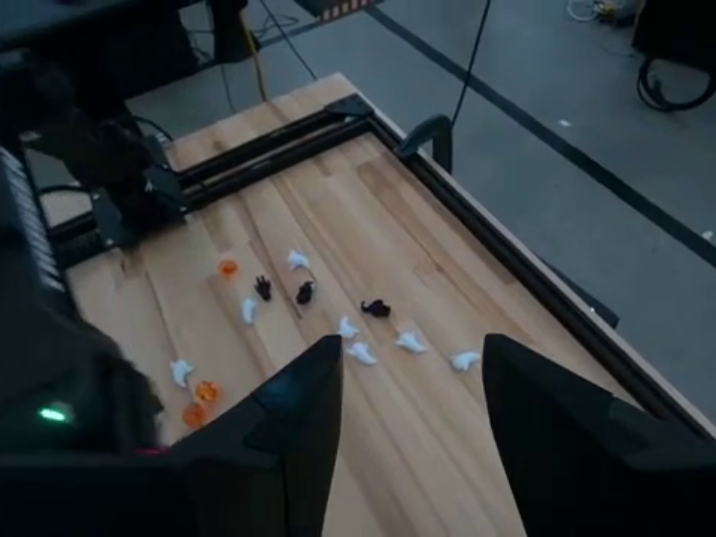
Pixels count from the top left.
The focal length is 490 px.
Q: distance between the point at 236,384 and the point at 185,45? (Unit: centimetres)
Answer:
252.6 cm
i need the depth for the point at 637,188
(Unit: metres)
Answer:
1.770 m
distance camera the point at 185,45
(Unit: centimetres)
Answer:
256.0 cm
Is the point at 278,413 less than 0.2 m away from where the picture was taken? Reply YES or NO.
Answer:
YES
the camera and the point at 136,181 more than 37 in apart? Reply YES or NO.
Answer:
NO
